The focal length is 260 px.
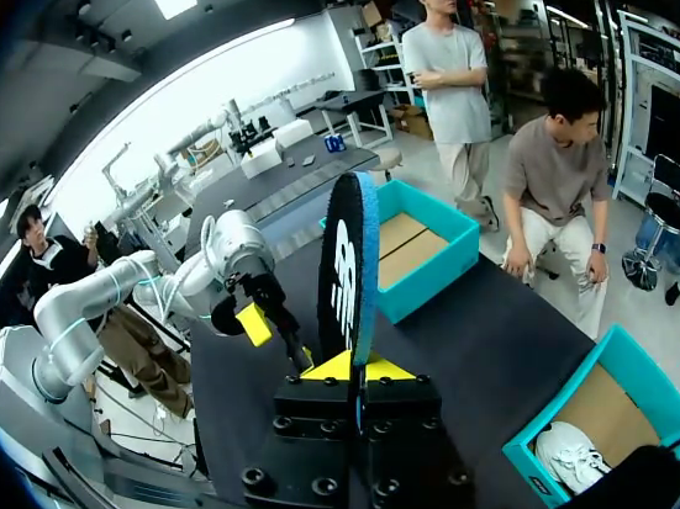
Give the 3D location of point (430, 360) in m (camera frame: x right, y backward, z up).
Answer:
(0.198, -0.519, -0.238)

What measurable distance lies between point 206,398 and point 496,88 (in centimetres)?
393.2

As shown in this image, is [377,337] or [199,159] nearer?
[377,337]

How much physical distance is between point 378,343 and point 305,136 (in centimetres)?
217.8

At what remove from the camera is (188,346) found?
5.846 ft

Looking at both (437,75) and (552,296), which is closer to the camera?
(437,75)

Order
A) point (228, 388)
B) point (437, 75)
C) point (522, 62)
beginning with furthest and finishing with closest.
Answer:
point (522, 62) → point (437, 75) → point (228, 388)

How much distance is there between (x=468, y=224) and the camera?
600 mm

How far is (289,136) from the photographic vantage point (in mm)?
2225

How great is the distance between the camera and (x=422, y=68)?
1002 millimetres

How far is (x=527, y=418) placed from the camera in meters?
0.33

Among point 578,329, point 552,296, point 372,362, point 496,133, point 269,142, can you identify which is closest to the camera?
point 372,362

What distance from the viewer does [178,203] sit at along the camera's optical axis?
11.991 feet

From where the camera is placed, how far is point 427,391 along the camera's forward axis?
0.08 m

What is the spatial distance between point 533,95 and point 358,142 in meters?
3.76

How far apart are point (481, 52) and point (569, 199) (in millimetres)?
848

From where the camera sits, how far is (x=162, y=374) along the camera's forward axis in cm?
130.5

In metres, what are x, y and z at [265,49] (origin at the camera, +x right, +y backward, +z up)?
(-1.371, -3.334, 3.542)

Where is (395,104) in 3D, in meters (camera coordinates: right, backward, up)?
(1.024, -4.338, 2.927)

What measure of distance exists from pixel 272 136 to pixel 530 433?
3.68m

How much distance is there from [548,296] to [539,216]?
56.8 centimetres

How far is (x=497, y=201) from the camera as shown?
1923 mm
